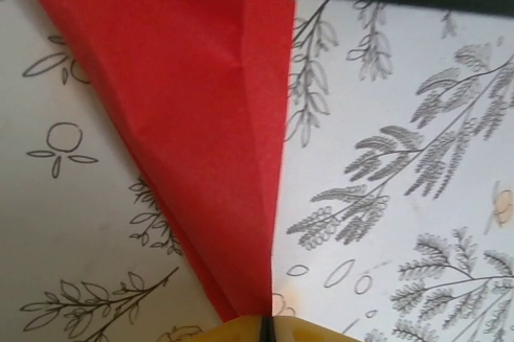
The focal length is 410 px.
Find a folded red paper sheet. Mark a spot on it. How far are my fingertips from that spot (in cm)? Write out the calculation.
Where the fingertips would meet: pixel (268, 332), depth ≈ 9.4 cm
Folded red paper sheet: pixel (205, 141), depth ≈ 8.3 cm
Forward = object depth − fingertip depth = 8.3 − 9.4 = -1.1 cm
Right of the fingertips ≈ -1.3 cm
Down from the fingertips ≈ -4.3 cm
Straight-line distance = √(forward² + right² + down²) = √((-1.1)² + (-1.3)² + (-4.3)²) = 4.6 cm
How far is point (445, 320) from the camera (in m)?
0.148
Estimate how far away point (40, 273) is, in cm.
7.6
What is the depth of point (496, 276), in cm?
15.9
